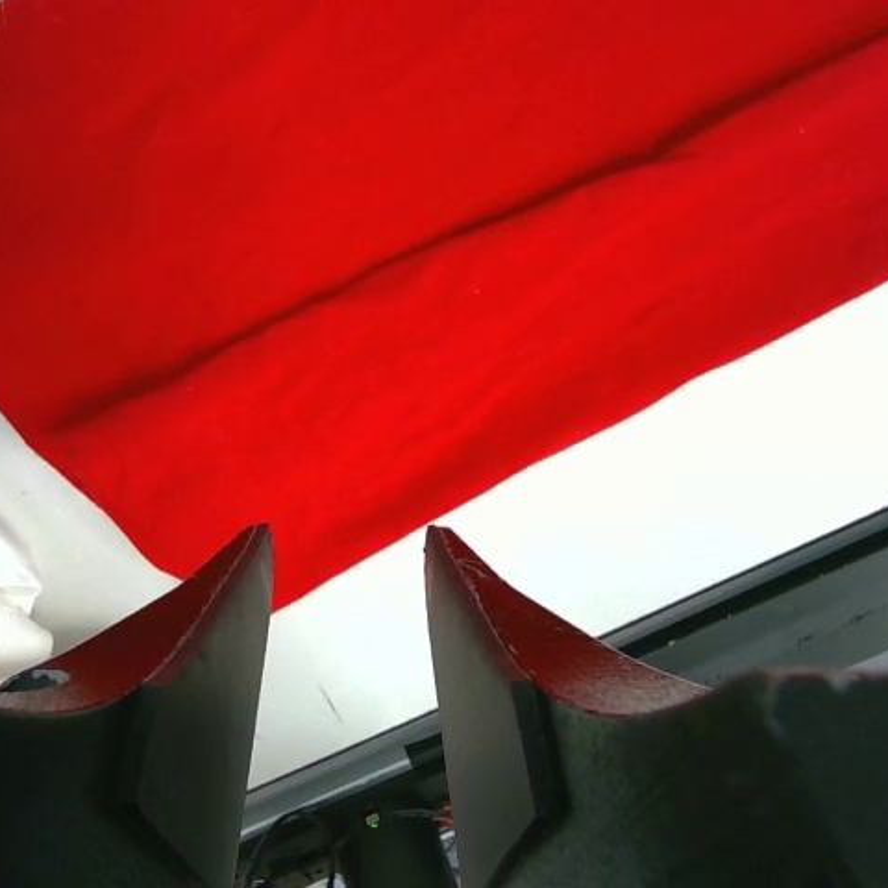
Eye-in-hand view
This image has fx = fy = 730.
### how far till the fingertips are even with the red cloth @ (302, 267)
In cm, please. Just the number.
9.6

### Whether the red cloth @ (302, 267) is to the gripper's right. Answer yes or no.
No

